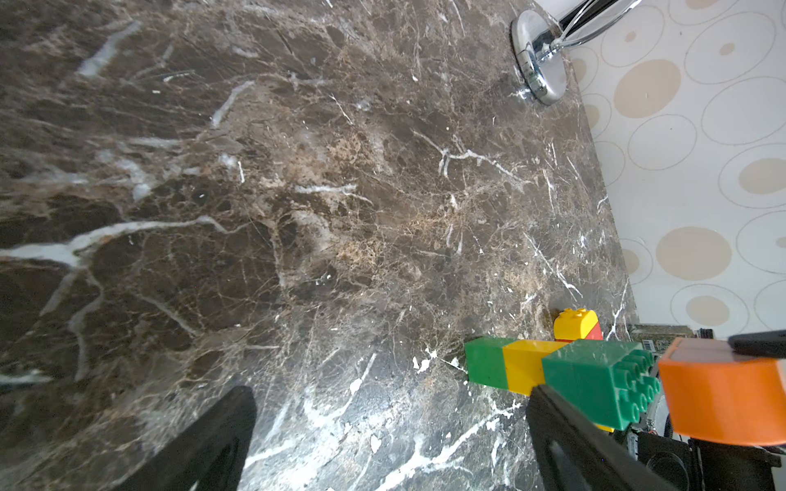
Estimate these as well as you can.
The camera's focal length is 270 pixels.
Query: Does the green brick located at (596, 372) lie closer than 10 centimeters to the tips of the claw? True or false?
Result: False
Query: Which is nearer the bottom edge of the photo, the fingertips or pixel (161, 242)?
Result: The fingertips
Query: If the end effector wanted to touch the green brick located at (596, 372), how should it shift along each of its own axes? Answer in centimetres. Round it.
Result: 12 right, 4 down, 5 forward
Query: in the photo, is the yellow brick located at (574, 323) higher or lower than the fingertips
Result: Higher
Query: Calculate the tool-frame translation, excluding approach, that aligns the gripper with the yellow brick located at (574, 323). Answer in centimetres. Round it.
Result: 23 right, 15 down
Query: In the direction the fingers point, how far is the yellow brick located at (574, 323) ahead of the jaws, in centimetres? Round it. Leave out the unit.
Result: 20
